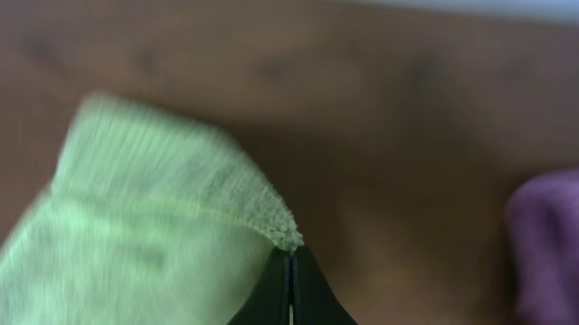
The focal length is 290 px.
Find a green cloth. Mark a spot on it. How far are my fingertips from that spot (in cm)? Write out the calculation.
Where the fingertips would meet: pixel (286, 268), depth ≈ 9.5 cm
Green cloth: pixel (151, 228), depth ≈ 21.1 cm
Forward = object depth - fingertip depth = 21.1 - 9.5 = 11.6 cm
Right of the fingertips ≈ -9.8 cm
Down from the fingertips ≈ 1.4 cm
Total distance = √(forward² + right² + down²) = √(11.6² + (-9.8)² + 1.4²) = 15.2 cm
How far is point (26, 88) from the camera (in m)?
0.241
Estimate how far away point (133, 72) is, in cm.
25.1
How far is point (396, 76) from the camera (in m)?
0.264
